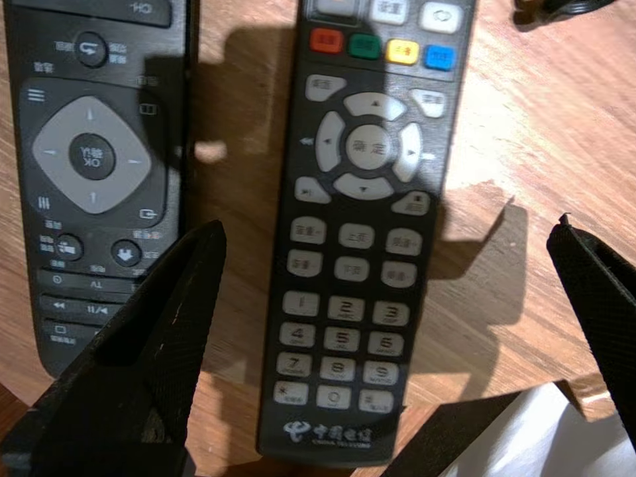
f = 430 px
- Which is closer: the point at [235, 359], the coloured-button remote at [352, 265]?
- Closer: the coloured-button remote at [352, 265]
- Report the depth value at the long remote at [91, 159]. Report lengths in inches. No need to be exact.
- Maybe 5 in.
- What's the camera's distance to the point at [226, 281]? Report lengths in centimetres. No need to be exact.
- 15 cm, roughly.
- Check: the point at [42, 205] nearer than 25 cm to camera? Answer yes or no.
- yes
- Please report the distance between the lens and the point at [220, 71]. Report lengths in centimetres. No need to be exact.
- That's 13 cm.
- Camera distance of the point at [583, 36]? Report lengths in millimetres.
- Estimated at 125 mm.
